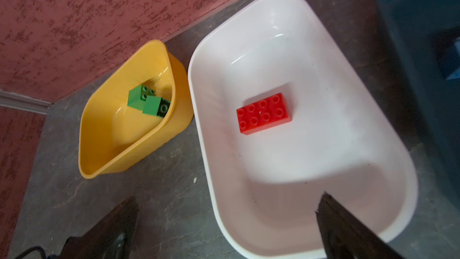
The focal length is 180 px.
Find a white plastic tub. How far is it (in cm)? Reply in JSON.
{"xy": [338, 152], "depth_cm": 19.7}
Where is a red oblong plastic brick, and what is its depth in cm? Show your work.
Location: (264, 114)
Opposite edges: (238, 122), (286, 106)
Span in pixels = sqrt((286 - 238)^2 + (122 - 106)^2) = 51 px
Real span: about 6.2 cm
Distance = focal length * real span / span in pixels = 180 * 6.2 / 51 = 21.9 cm
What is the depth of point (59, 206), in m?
0.452
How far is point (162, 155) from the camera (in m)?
0.328
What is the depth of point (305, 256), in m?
0.137
